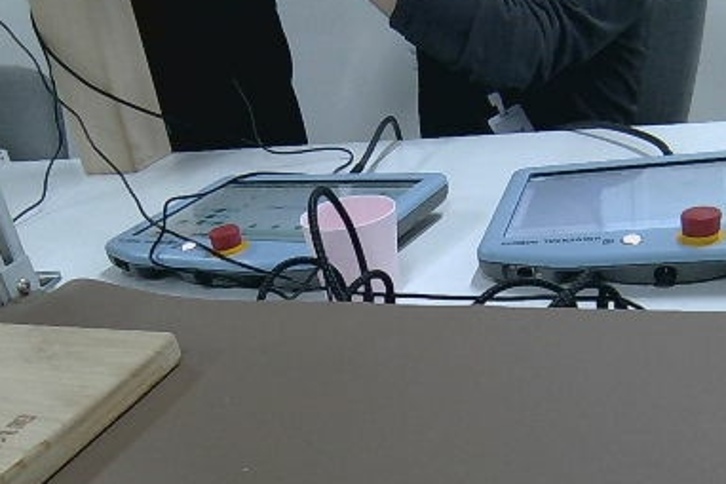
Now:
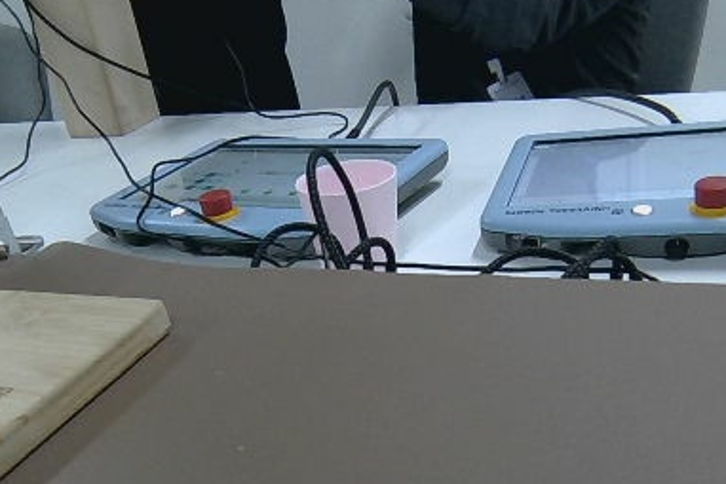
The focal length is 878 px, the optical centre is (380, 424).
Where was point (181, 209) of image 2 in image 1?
[192, 244]
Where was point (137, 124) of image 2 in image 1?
[150, 161]
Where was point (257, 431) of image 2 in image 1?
[261, 453]
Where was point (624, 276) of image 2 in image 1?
[609, 304]
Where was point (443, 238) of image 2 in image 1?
[443, 268]
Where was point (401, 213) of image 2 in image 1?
[402, 245]
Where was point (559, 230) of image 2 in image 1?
[552, 260]
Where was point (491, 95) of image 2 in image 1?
[492, 128]
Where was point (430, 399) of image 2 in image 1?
[421, 422]
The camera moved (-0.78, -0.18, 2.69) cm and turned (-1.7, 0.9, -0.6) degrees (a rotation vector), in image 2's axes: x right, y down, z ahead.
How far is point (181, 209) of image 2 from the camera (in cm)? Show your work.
Match in image 1: (192, 244)
Lens distortion: small
Without the rotation = (192, 244) rotated by (1.7, -0.9, 0.6) degrees = (178, 214)
Disparity in y = 214 - 209 = 5 px, too small to triangulate
Depth by eye ~ 78.7 cm
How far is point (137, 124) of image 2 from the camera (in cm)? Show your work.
Match in image 1: (150, 161)
Lens distortion: small
Without the rotation = (150, 161) rotated by (1.7, -0.9, 0.6) degrees = (136, 129)
Disparity in y = 129 - 124 = 5 px, too small to triangulate
Depth by eye ~ 120.6 cm
